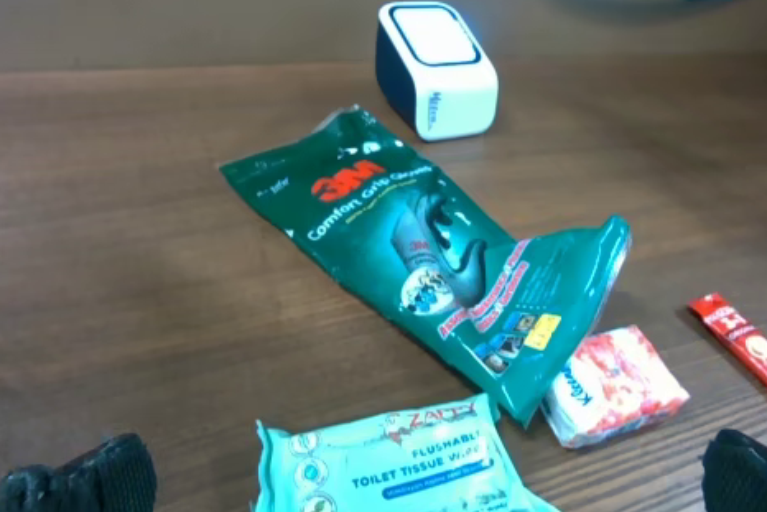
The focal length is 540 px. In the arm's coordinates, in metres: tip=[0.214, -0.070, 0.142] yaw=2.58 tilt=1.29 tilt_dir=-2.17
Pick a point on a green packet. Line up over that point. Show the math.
Green packet: pixel (394, 491)
Going straight down, the gripper lands: below the image
Error right in the image ≈ 0.003 m
Error up in the image ≈ 0.056 m
Image right, in the arm's axes = (cos(yaw), sin(yaw)) = (cos(2.58), sin(2.58)) = (-0.846, 0.533)
Image up, in the arm's axes = (-sin(yaw), cos(yaw)) = (-0.533, -0.846)
Move = error right * image right + error up * image up = 0.003 * (-0.846, 0.533) + 0.056 * (-0.533, -0.846) = (-0.032, -0.046) m
New position = tip + move = (0.214, -0.070) + (-0.032, -0.046) = (0.182, -0.116) m
Length of the move = sqrt((-0.032)^2 + (-0.046)^2) = 0.056 m
Lined up to begin with (within 0.02 m)? 0.056 >= 0.02, so no
